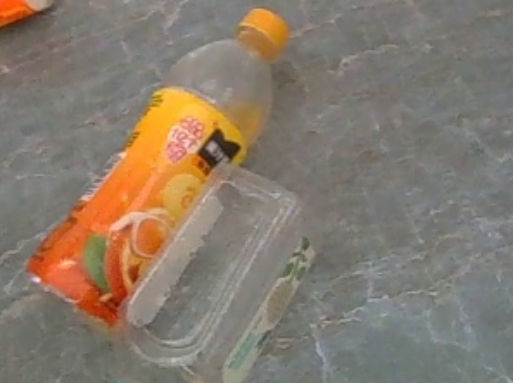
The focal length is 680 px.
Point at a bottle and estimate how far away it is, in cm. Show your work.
Pixel: (201, 316)
Edges: (120, 310), (242, 382)
Size in pixels = √((242 − 120)² + (382 − 310)²) = 142 px
Actual size ≈ 6.5 cm
Depth = focal length × actual size ÷ size in pixels = 680 × 6.5 ÷ 142 = 31.1 cm
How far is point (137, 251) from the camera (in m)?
0.33
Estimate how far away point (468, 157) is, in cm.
36.1
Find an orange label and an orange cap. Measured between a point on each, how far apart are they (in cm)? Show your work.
Orange label: at (94, 257), depth ≈ 32.6 cm
Orange cap: at (261, 28), depth ≈ 40.2 cm
Gap across the image ≈ 14.9 cm
Depth gap = 40.2 − 32.6 = 7.6 cm
Total distance = √(gap across the image² + depth gap²) = √(14.9² + 7.6²) = 16.7 cm
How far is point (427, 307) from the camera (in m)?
0.32
